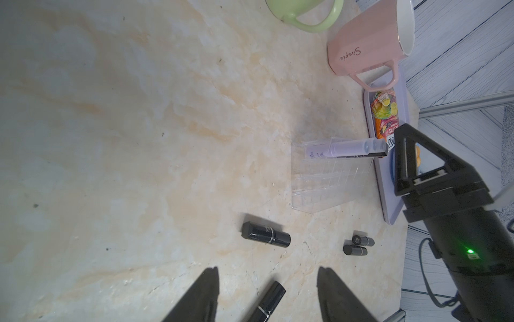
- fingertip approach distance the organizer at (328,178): 9.0 inches
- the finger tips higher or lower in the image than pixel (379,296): higher
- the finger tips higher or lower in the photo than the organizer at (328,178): lower
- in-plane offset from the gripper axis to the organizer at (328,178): right: 4.7 inches and down: 3.0 inches
